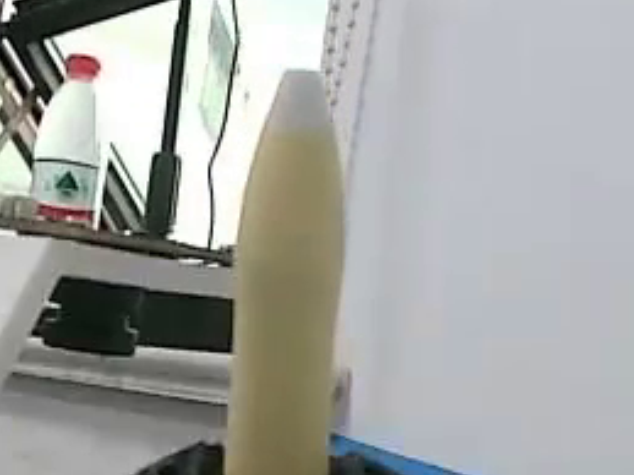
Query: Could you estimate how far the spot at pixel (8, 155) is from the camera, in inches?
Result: Approx. 56.4 in.
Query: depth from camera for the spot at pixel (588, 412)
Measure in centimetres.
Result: Approx. 51.9 cm.
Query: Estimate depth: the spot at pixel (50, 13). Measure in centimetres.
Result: Approx. 139.3 cm.
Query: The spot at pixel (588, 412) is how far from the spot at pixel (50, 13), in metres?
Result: Approx. 1.052 m.
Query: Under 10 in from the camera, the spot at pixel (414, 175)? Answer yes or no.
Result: No.
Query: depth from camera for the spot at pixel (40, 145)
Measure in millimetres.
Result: Approx. 969 mm.
